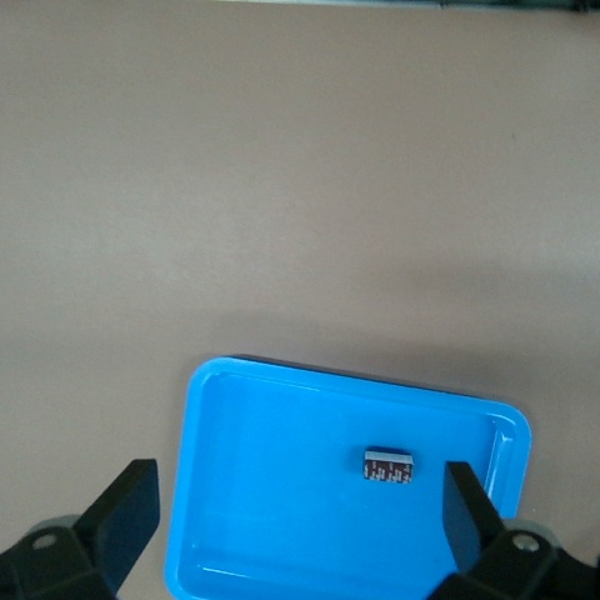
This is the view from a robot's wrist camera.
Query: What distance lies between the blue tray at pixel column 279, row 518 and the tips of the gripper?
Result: 376 millimeters
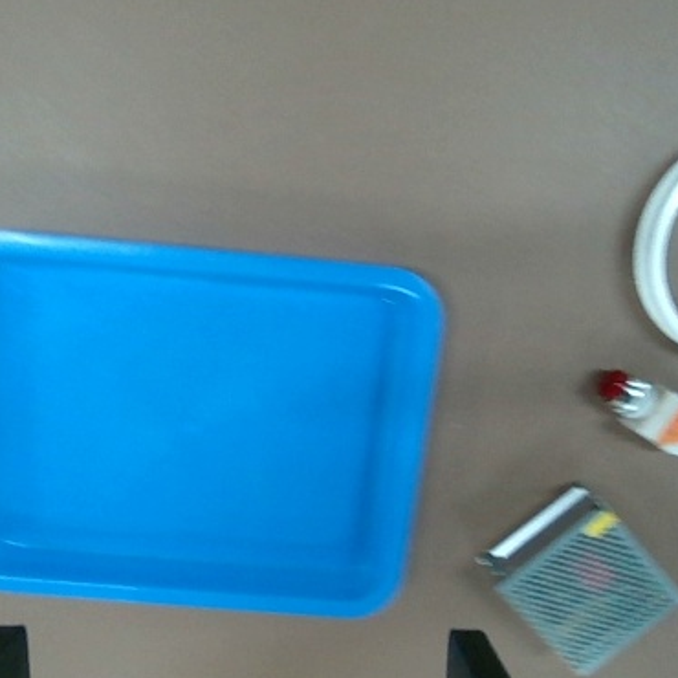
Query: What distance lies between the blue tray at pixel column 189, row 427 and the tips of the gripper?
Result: 365 millimeters
